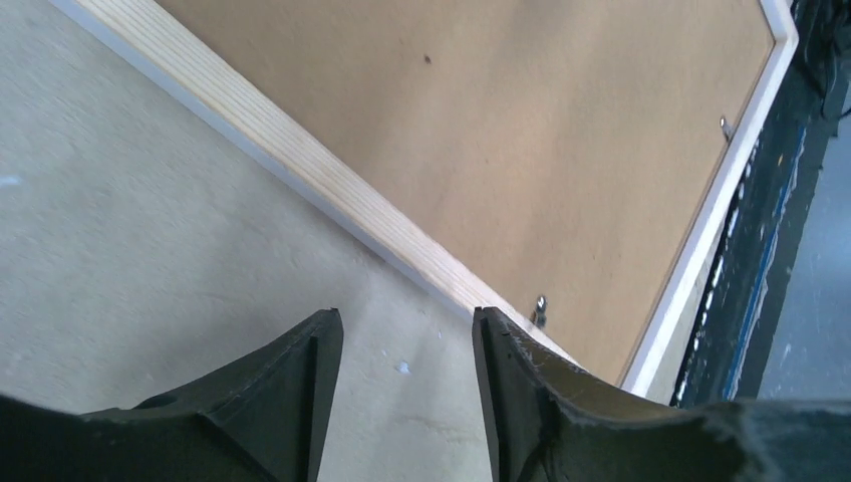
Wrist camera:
Question: Forward distance along the approach axis, fingertips to the brown backing board @ (536,140)? Tell me briefly.
Answer: 10.3 centimeters or so.

Question: Exercise: find the lateral displacement from the fingertips to the brown backing board @ (536,140). Reply in plain English.
Answer: 6.0 centimeters right to line up with the brown backing board @ (536,140).

